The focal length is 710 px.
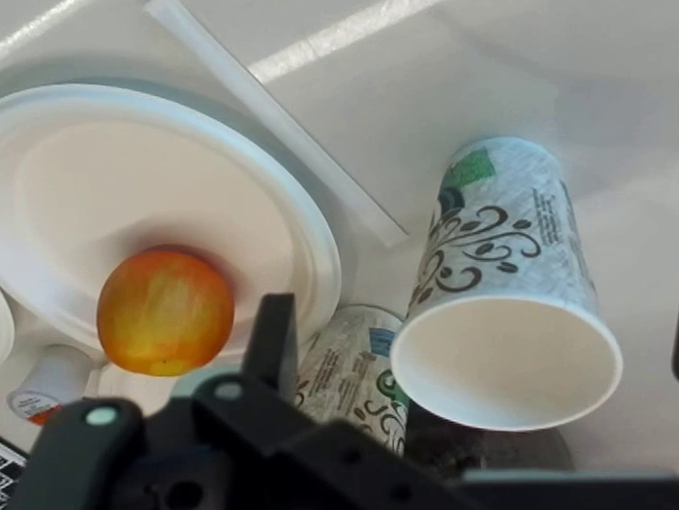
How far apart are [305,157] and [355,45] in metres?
0.070

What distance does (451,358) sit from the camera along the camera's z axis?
0.267 m

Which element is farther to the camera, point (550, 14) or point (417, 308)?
point (550, 14)

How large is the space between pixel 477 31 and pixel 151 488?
0.813ft

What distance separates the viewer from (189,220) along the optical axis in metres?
0.411

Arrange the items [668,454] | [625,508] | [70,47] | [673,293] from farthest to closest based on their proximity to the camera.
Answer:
[668,454]
[673,293]
[70,47]
[625,508]

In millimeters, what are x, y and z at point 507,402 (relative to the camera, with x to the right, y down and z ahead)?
(66, 58, 280)

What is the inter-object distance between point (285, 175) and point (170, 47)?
80 mm

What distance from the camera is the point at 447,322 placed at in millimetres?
254

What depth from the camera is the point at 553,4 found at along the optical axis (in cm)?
28.9

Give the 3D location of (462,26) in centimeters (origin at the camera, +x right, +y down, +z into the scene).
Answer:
(5.3, -9.8, 30.2)

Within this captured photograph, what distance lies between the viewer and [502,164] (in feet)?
1.047

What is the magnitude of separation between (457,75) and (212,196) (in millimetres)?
154

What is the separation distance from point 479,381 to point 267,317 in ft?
0.498

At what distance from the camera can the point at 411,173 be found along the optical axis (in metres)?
0.364

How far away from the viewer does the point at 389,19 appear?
1.001 ft

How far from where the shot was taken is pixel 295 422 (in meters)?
0.107

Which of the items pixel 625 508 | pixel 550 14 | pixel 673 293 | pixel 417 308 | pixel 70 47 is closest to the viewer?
pixel 625 508

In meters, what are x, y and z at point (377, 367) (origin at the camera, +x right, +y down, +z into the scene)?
(0.021, 0.063, 0.401)

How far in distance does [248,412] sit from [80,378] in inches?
17.75

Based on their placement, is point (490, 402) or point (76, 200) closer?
point (490, 402)

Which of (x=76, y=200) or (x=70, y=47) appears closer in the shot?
(x=70, y=47)

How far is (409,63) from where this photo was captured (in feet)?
1.046
